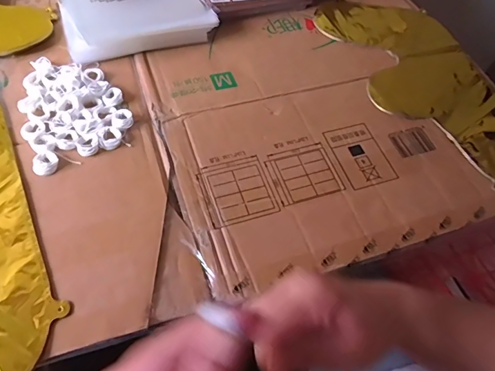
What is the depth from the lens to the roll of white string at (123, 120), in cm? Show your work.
Opposite edges: (111, 119), (133, 119)
Real size parallel to the image plane ≈ 2.9 cm
Size in pixels = 133 − 111 = 22 px
Focal length ≈ 410 px
Distance from the camera = focal length × real size / size in pixels = 410 × 2.9 / 22 = 54.0 cm
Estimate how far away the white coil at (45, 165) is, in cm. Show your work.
Opposite edges: (32, 162), (58, 162)
Real size parallel to the image plane ≈ 3.1 cm
Size in pixels = 58 − 32 = 26 px
Distance from the camera = focal length × real size / size in pixels = 410 × 3.1 / 26 = 48.9 cm
